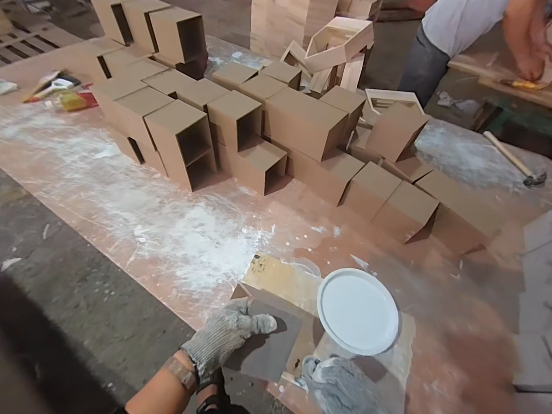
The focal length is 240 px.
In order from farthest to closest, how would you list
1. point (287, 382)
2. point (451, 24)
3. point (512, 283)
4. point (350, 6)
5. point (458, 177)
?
point (350, 6), point (451, 24), point (458, 177), point (512, 283), point (287, 382)

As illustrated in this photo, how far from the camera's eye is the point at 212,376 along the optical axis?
1.01 metres

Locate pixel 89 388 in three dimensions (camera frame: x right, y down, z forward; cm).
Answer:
(-77.7, 75.9, 99.3)

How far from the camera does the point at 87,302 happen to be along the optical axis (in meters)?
1.19

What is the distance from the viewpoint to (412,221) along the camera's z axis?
61.4 cm

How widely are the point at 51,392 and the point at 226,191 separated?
3.713 ft

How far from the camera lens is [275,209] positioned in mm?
729

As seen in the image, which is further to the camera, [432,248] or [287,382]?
[432,248]

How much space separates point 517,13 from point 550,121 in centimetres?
58.7

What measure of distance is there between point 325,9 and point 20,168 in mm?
1571

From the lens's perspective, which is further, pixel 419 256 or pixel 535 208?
pixel 535 208

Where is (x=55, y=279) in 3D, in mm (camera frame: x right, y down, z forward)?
(-1177, 387, 1268)

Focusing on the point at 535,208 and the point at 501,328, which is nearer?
the point at 501,328

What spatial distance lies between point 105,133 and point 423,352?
116.5 cm

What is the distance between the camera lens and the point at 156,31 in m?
0.74

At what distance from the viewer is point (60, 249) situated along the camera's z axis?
1.33m

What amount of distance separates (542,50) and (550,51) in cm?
3.3

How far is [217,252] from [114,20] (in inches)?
32.41

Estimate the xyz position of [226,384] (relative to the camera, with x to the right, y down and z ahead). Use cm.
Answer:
(-21.2, 75.4, 101.0)

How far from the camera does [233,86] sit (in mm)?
742

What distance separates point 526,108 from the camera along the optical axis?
1357mm

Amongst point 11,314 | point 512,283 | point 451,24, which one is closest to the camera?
point 512,283

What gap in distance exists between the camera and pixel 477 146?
0.99 m
